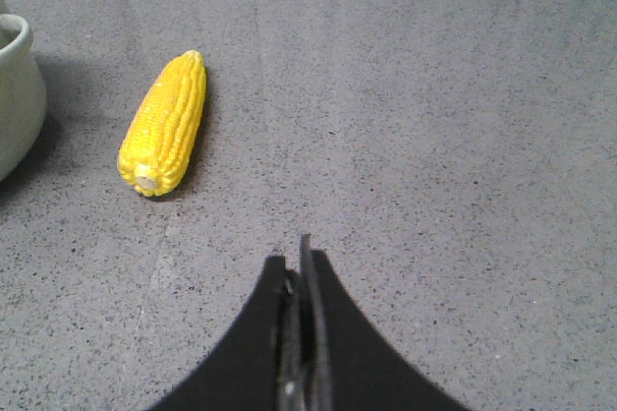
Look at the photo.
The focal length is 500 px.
Only counting the approach direction, the corn is forward of the fingertip plane by 10 inches.
To center on the corn, the arm must translate left.
